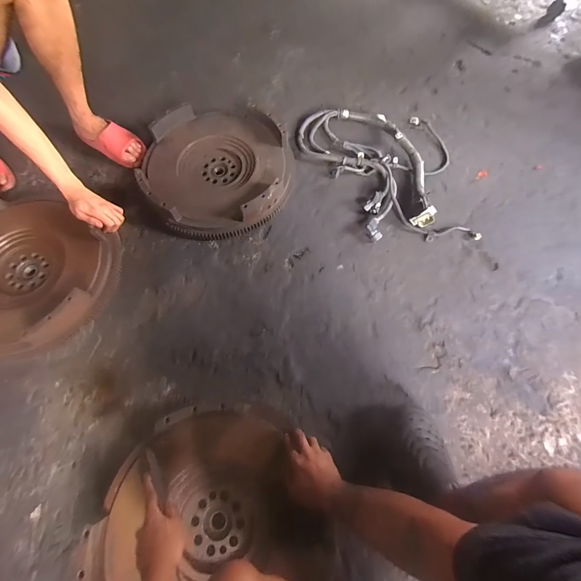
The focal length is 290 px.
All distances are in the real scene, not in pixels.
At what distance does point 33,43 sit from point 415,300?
3.925ft

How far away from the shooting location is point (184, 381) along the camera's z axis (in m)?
0.761

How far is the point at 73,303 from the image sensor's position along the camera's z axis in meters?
0.759

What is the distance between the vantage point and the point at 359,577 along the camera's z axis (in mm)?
595

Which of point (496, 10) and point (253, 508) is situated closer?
point (253, 508)

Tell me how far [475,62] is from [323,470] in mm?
1560

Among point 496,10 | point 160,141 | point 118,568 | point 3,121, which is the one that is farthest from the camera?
point 496,10

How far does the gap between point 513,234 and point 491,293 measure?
211 mm

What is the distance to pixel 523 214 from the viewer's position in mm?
895

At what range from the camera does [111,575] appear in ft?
1.887

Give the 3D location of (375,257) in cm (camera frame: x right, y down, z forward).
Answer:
(25.8, -10.0, 87.0)

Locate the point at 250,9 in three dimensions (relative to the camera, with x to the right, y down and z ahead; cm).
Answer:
(-19.0, -132.5, 135.8)

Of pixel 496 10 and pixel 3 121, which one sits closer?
pixel 3 121

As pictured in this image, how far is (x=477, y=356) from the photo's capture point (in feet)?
2.489

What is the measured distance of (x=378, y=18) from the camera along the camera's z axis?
1.319 meters

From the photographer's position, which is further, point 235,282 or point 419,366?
point 235,282

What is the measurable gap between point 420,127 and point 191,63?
0.973m

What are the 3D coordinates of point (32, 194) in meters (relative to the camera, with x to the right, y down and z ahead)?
(-0.810, -0.303, 0.905)

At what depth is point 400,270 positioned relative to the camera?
0.851 metres

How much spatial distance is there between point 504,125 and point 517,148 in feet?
0.350

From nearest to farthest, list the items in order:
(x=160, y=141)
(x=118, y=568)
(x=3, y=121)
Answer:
(x=118, y=568) → (x=3, y=121) → (x=160, y=141)

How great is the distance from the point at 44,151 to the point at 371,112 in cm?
102.9

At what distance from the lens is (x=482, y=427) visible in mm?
713
